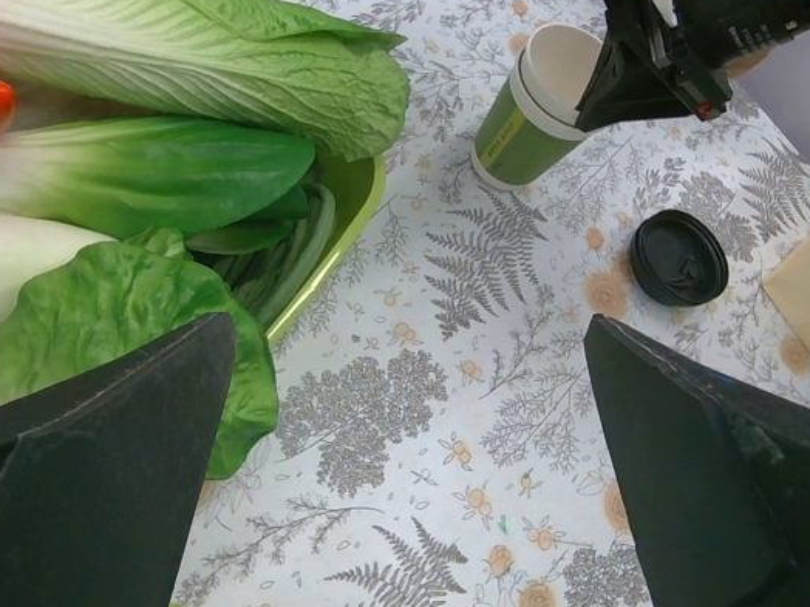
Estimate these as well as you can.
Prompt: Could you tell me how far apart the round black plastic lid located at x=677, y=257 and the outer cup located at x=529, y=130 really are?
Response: 21.0 cm

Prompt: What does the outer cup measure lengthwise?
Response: 14.0 cm

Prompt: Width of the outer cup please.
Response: 7.3 cm

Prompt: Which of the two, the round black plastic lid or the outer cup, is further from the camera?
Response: the round black plastic lid

